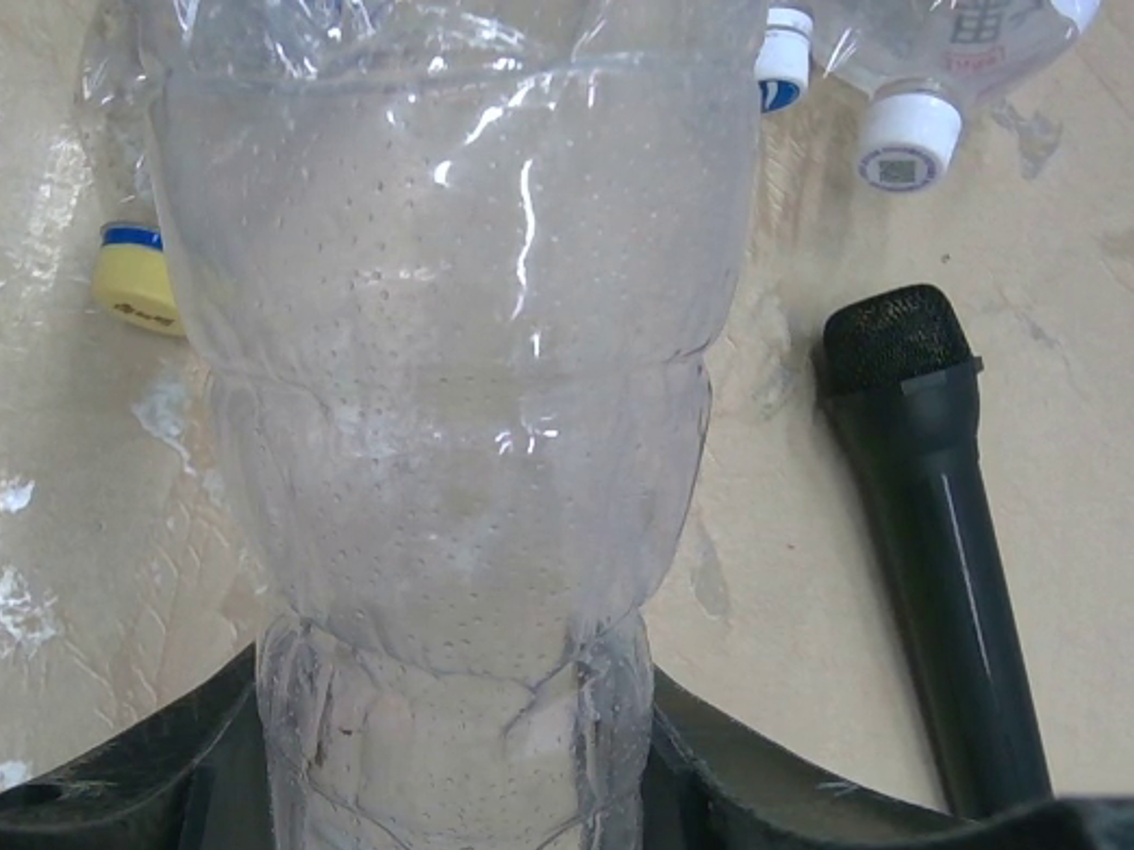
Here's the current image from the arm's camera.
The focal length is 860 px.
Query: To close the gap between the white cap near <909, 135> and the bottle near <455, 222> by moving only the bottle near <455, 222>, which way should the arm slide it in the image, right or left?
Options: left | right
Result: right
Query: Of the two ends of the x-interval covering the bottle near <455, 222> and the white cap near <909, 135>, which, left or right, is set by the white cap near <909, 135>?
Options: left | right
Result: right
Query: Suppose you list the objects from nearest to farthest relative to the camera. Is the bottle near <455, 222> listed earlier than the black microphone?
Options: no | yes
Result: yes
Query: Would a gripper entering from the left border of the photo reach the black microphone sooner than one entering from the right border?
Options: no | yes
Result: no
